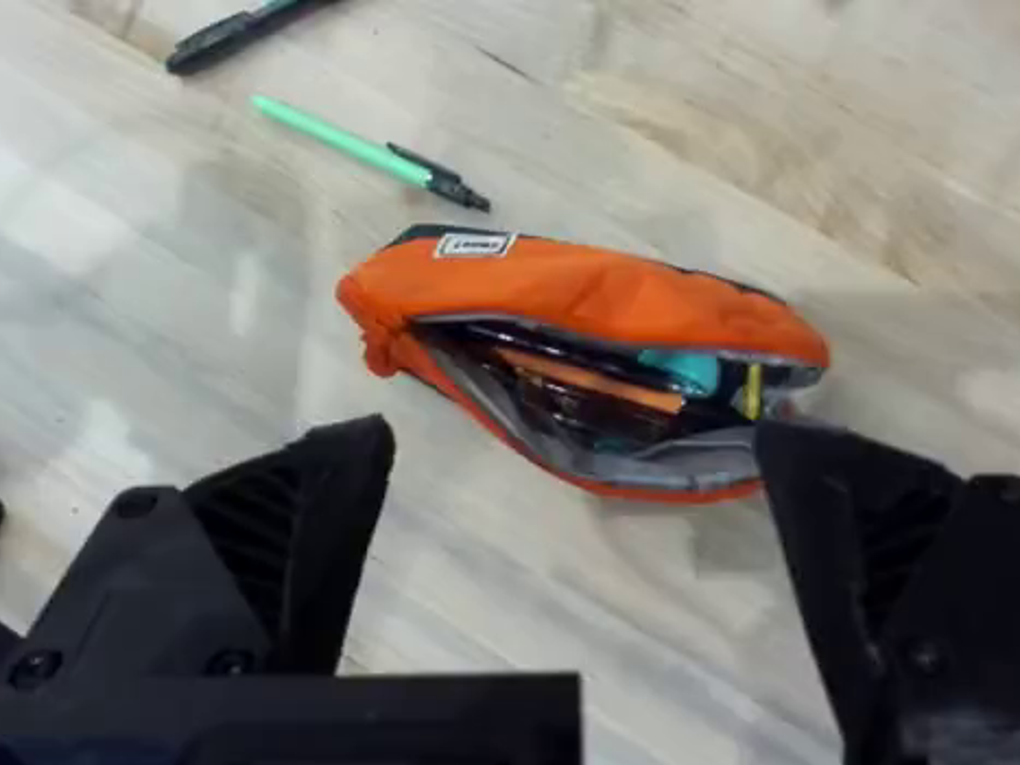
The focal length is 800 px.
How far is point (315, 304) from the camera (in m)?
0.45
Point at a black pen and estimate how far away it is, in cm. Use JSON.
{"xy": [236, 31], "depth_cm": 43.8}
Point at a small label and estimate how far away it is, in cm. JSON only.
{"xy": [459, 243], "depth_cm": 38.4}
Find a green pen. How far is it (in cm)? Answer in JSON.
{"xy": [387, 156], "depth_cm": 42.7}
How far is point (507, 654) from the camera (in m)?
0.45
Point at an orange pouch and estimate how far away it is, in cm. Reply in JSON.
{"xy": [606, 298], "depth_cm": 32.5}
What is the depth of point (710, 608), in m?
0.42
